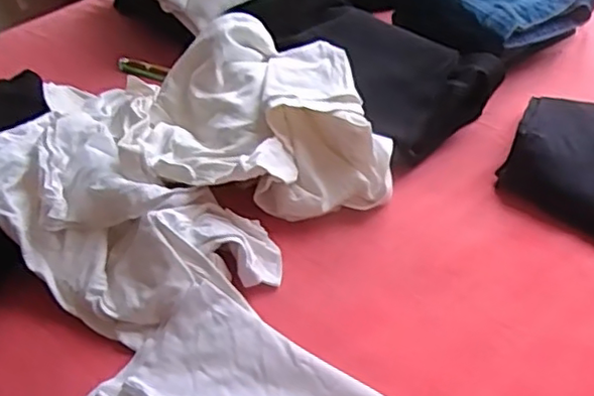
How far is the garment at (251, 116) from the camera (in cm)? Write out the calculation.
Endpoints: (140, 139), (390, 140)
True size ≈ 29.3 cm
Size in pixels = √((390 − 140)² + (140 − 139)²) = 250 px
Focal length ≈ 630 px
Depth = focal length × true size / size in pixels = 630 × 29.3 / 250 = 73.8 cm
